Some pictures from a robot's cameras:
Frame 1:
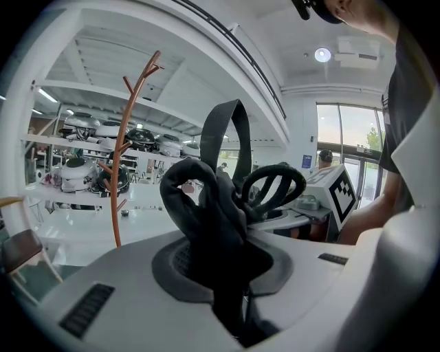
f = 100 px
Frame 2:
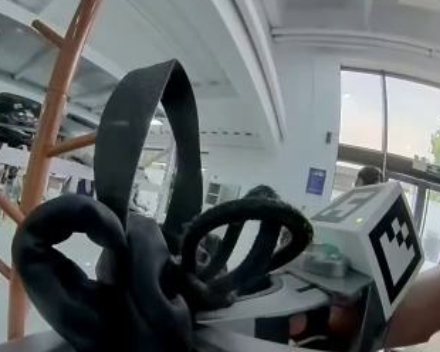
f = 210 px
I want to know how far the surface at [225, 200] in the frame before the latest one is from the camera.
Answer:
Around 0.08 meters
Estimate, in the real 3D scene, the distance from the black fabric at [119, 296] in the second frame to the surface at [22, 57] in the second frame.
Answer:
Around 1.13 meters
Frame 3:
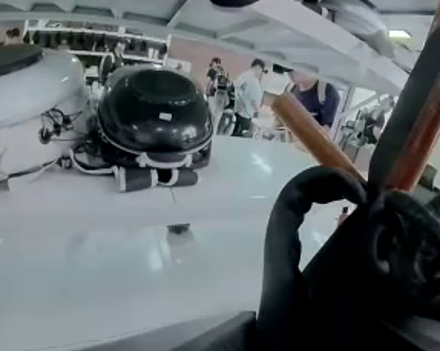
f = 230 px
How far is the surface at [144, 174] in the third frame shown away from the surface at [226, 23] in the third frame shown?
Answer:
Around 0.56 meters
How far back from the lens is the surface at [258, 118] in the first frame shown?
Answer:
Around 2.13 meters
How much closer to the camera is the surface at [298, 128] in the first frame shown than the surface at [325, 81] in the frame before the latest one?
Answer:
1.32 meters
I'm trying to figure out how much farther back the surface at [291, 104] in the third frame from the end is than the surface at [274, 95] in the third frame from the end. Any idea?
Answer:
Around 0.79 meters
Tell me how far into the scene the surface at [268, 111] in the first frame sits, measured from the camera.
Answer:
Around 2.02 meters
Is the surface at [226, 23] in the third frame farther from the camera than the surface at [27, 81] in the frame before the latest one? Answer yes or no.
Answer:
No
